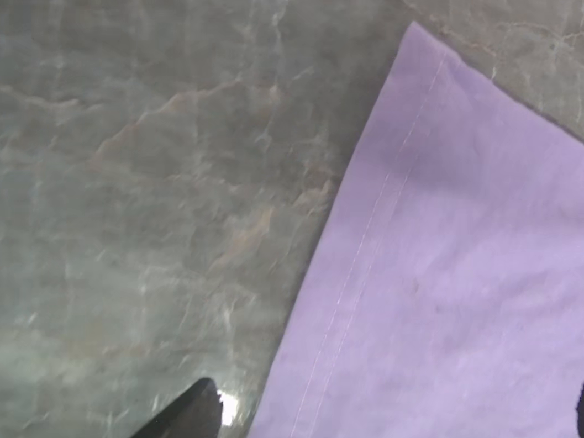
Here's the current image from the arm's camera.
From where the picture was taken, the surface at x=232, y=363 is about 14.8 cm away.
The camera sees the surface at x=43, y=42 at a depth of 13.6 cm.
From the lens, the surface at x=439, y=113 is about 12.4 cm away.
